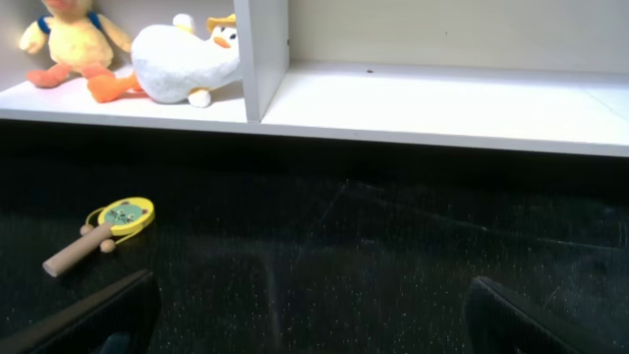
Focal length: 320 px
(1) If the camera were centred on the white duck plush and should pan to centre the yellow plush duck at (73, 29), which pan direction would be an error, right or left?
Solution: right
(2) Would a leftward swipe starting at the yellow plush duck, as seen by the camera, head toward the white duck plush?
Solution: no
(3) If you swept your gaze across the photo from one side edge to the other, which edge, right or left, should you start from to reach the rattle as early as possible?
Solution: left
